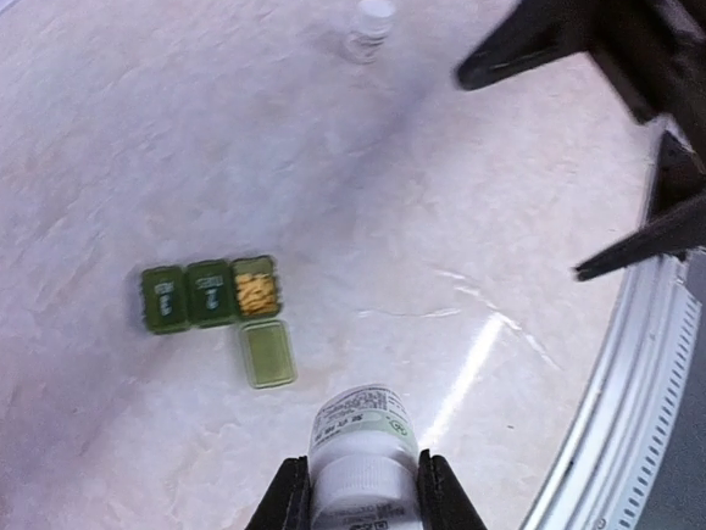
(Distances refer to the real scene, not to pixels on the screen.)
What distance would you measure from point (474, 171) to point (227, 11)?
28.5 cm

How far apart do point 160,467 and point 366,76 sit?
1.175ft

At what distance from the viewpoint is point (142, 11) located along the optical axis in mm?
342

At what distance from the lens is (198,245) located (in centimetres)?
28.8

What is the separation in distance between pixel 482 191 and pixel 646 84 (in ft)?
0.71

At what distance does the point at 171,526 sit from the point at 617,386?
378 mm

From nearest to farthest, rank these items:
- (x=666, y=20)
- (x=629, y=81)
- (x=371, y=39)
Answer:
(x=666, y=20)
(x=629, y=81)
(x=371, y=39)

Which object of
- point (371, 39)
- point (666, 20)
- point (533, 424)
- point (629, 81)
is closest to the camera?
point (666, 20)

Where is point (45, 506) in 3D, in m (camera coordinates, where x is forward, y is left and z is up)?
(0.207, 0.208, -0.163)

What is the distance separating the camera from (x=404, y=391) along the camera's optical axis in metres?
0.29

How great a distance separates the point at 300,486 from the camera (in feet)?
0.26

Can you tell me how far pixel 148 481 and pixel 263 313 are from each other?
13.8 cm

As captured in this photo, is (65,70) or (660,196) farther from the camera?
(660,196)

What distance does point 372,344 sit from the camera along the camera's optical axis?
0.971 feet

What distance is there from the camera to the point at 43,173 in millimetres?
274

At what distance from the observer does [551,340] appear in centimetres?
32.9

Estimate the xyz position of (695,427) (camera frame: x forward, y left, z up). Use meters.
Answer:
(0.339, -0.370, -0.176)

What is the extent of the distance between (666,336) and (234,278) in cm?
41.7

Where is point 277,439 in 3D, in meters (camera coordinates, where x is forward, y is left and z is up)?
(0.261, 0.049, -0.113)

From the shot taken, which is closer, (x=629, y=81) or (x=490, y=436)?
(x=629, y=81)

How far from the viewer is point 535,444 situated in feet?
0.98

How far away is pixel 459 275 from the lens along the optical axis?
1.074 feet

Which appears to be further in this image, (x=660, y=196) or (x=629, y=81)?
(x=660, y=196)
